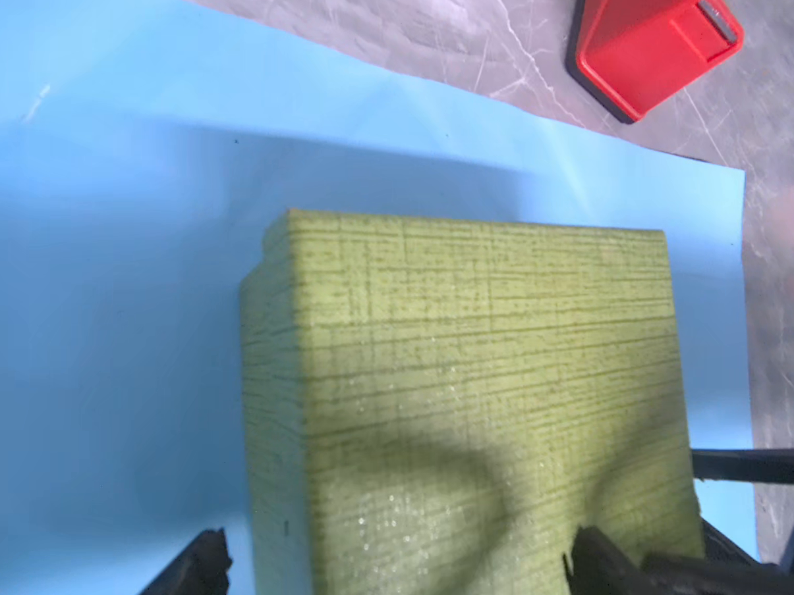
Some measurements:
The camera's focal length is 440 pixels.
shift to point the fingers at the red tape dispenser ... right 12.9 centimetres / up 10.2 centimetres
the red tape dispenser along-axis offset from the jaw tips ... 19.1 centimetres
